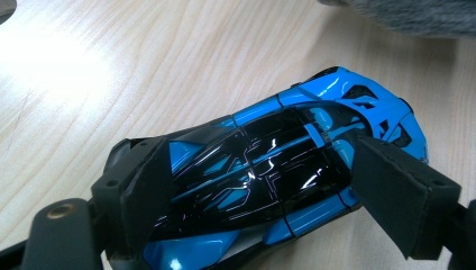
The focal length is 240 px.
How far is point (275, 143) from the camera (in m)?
0.10
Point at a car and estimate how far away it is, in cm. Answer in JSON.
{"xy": [262, 162], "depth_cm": 9.4}
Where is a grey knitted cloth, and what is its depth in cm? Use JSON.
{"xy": [427, 18], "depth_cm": 11.4}
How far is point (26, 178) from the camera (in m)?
0.14
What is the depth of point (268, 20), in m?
0.18
